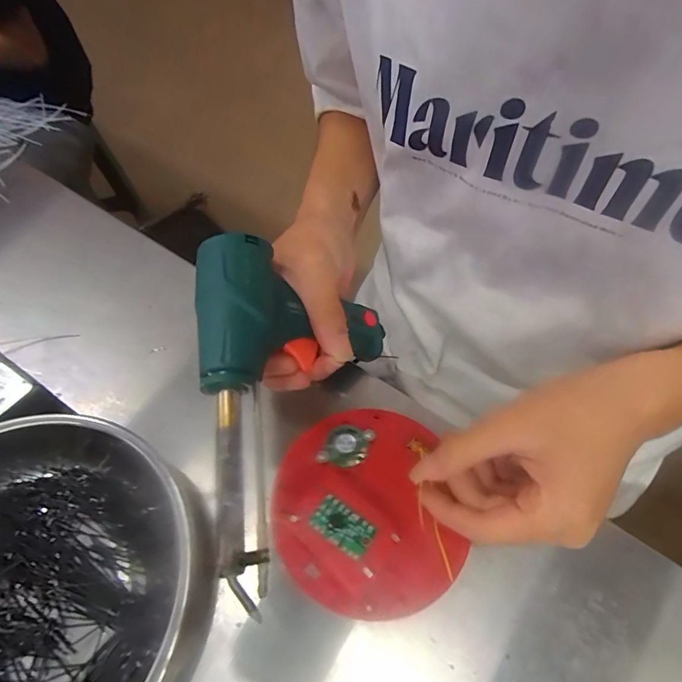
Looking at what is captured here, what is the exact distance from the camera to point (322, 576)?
24.0 centimetres

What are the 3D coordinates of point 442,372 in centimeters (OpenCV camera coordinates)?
(8.7, 2.7, 37.6)

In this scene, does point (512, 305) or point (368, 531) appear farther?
point (512, 305)

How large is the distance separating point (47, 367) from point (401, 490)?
0.904 ft

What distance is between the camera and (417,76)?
0.240 m

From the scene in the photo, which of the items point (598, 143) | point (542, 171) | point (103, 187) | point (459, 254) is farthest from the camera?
point (103, 187)

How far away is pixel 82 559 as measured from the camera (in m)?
0.255

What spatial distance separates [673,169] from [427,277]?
16.5 cm

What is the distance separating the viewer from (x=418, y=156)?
0.882 ft

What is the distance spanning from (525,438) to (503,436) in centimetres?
1.1

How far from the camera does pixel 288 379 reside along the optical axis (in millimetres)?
261

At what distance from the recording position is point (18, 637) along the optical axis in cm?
23.2

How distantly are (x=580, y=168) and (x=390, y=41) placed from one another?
0.129 m

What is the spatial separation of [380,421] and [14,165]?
0.453m

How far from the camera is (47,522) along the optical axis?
0.261 metres

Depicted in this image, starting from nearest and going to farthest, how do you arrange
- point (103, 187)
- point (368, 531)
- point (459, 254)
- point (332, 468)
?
point (368, 531) < point (332, 468) < point (459, 254) < point (103, 187)

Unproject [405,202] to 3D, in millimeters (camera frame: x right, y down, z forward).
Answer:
(46, -99, 311)

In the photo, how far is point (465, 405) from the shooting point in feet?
1.216

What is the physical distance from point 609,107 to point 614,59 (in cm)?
1.9

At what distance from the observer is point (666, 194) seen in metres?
0.201

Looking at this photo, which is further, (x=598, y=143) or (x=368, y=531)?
(x=368, y=531)

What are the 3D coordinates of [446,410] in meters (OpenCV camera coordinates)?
(0.093, 0.061, 0.383)
